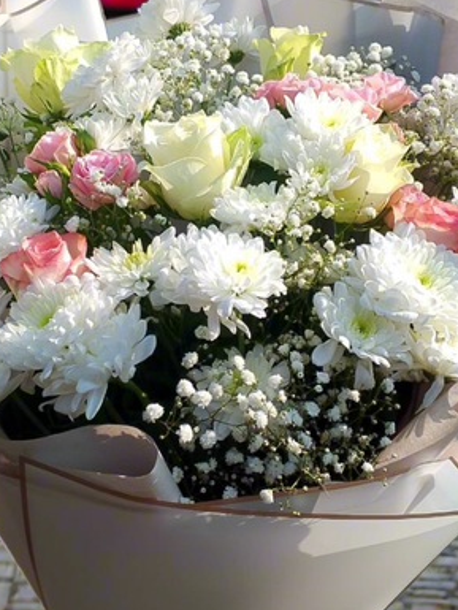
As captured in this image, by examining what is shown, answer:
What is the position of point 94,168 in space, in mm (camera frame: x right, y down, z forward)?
(-134, -136, 1627)

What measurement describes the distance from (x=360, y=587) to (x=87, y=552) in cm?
28

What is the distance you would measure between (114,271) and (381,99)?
430 mm

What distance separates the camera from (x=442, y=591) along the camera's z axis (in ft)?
13.6

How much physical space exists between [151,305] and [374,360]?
9.3 inches

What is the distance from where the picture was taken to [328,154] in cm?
165

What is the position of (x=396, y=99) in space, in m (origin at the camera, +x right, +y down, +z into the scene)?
(0.19, -0.23, 1.84)

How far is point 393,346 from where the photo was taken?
1.53 metres

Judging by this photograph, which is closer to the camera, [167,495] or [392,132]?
[167,495]

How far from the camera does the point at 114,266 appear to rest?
5.20 feet

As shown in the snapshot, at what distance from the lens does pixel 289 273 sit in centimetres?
158

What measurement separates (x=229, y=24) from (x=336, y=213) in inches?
17.7

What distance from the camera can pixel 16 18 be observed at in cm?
205

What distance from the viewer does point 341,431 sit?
1.53 meters

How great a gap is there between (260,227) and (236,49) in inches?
19.0

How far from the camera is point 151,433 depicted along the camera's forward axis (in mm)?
1591

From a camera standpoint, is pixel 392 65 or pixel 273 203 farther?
pixel 392 65

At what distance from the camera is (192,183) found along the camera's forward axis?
163cm

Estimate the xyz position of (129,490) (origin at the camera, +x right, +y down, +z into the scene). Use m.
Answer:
(-0.09, 0.17, 1.47)

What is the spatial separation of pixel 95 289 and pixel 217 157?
0.19 metres

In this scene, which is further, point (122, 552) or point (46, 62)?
point (46, 62)
